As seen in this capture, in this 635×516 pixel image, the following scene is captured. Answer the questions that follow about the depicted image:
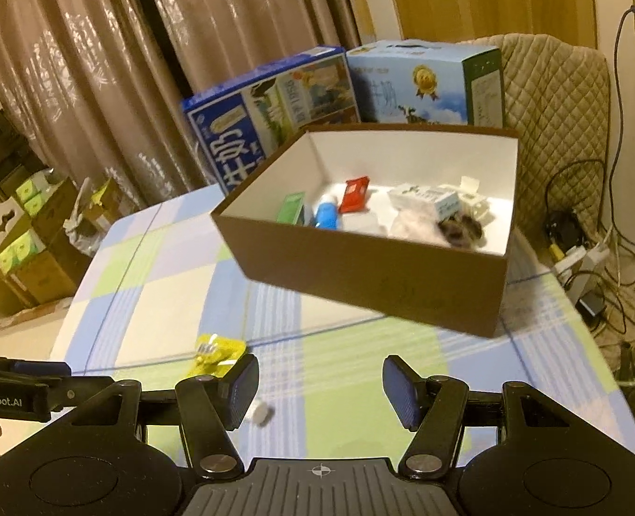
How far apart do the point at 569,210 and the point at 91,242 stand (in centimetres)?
157.4

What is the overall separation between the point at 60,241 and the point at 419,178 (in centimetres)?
128.9

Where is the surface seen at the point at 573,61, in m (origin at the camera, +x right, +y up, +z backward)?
(0.548, 0.438, -0.518)

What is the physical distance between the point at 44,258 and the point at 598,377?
1.527 meters

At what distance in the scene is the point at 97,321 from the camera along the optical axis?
528 millimetres

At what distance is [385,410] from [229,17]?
151.3 cm

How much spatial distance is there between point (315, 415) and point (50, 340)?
119.9cm

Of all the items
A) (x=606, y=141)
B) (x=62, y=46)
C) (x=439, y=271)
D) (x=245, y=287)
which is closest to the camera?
(x=439, y=271)

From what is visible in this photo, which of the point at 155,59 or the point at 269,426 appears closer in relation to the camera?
the point at 269,426

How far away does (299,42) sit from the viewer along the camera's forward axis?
127.5 cm

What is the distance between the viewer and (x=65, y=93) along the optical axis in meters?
1.299

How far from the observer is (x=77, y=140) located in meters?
1.471

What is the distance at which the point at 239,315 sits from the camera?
45.2 cm

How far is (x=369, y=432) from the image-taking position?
292 mm

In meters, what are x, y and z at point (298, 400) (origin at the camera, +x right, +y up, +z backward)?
(-0.020, -0.146, -0.339)

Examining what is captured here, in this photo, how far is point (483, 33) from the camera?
55.7cm

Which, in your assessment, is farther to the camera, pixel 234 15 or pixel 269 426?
pixel 234 15

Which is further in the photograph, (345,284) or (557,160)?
(557,160)

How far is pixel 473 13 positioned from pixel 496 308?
61.1cm

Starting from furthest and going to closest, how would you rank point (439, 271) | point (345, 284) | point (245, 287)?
point (245, 287), point (345, 284), point (439, 271)

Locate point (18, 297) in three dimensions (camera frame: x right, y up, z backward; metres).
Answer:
(-1.346, -0.150, -1.145)

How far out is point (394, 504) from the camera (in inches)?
1.77

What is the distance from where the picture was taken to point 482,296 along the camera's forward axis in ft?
0.948
